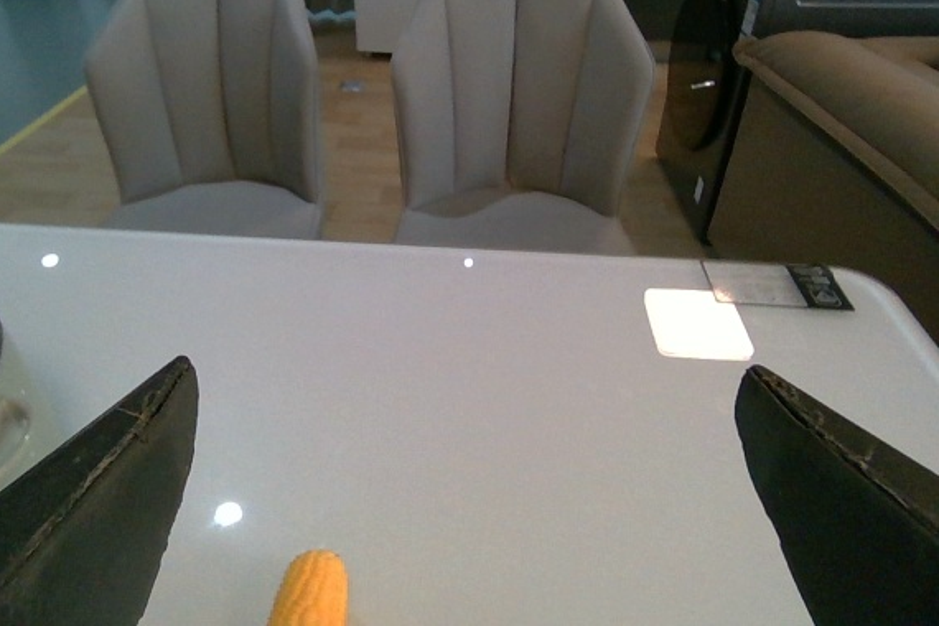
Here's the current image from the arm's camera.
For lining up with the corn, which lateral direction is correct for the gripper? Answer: left
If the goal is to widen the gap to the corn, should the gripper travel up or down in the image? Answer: up
